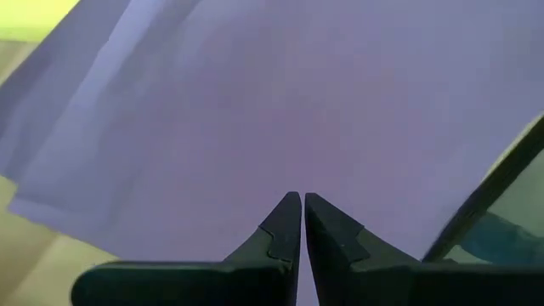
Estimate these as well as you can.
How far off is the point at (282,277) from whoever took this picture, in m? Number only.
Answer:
0.034
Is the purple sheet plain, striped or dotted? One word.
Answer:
Plain
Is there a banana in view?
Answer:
No, there is no banana in view.
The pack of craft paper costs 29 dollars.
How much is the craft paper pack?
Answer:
The craft paper pack costs 29 dollars.
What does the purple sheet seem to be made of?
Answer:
Paper, it seems
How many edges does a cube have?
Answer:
Twelve edges
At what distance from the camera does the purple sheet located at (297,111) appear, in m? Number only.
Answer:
0.161
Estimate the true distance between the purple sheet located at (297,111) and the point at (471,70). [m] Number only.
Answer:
0.116
